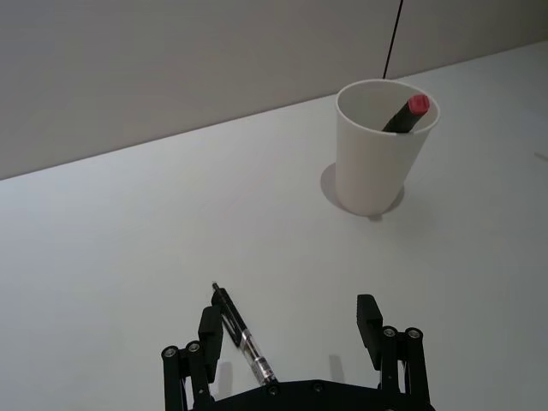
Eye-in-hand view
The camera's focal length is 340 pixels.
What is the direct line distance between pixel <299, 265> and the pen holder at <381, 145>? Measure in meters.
0.127 meters
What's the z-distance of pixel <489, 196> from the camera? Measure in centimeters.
37.3 centimeters
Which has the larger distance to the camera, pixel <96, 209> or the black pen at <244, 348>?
Pixel <96, 209>
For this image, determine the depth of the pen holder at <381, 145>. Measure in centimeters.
26.6 centimeters
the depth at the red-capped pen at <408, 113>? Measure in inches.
9.3 inches
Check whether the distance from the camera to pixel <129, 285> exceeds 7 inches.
Yes
